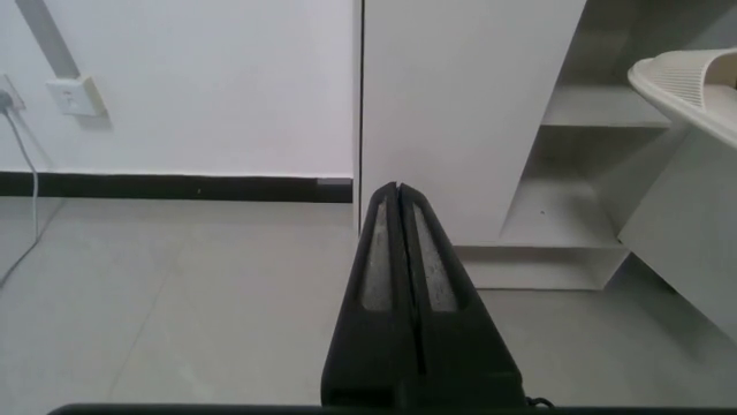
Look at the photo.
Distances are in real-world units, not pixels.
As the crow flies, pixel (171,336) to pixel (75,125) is 43.6 centimeters.
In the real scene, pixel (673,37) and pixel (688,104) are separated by 29.2 centimeters, point to point.
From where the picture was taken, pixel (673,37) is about 48.7 centimeters away.
